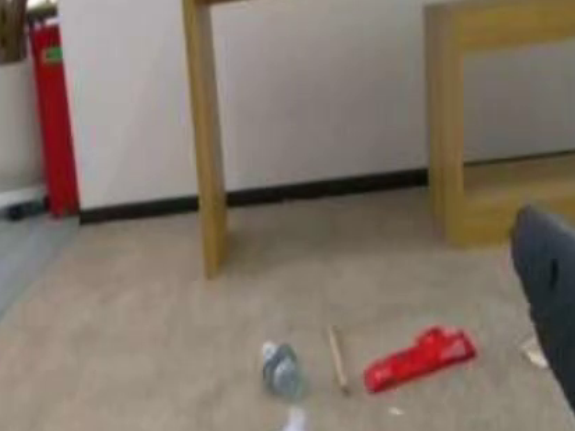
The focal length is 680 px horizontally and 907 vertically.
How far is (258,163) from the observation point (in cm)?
231.5

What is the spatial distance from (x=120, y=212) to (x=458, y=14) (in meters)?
1.23

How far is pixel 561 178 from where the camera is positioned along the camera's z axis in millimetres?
1828

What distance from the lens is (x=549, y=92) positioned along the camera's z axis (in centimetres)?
225.5

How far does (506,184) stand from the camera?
1.85 meters

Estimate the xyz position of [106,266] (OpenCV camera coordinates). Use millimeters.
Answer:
(-530, 112, 1920)

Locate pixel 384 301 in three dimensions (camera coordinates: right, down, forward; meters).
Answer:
(0.208, 0.142, 1.518)

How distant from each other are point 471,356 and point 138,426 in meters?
0.60

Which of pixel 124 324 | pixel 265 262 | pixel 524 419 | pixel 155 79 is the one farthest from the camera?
pixel 155 79

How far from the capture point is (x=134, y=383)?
1.29 metres

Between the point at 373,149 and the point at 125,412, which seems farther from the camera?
the point at 373,149

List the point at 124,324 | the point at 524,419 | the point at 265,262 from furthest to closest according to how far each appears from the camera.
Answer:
the point at 265,262 → the point at 124,324 → the point at 524,419

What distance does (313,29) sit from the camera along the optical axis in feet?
7.41

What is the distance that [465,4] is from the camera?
5.567 ft

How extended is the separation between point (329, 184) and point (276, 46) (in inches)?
15.38

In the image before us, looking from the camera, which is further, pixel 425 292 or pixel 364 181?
pixel 364 181

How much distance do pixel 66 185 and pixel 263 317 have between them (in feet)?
3.95

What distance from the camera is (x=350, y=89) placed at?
90.06 inches

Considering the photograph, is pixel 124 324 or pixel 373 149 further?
pixel 373 149

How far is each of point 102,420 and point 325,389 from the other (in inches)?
15.74

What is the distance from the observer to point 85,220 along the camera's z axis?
91.91 inches

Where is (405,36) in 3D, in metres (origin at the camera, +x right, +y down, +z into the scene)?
(0.375, -0.435, 2.268)

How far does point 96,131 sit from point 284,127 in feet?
2.12
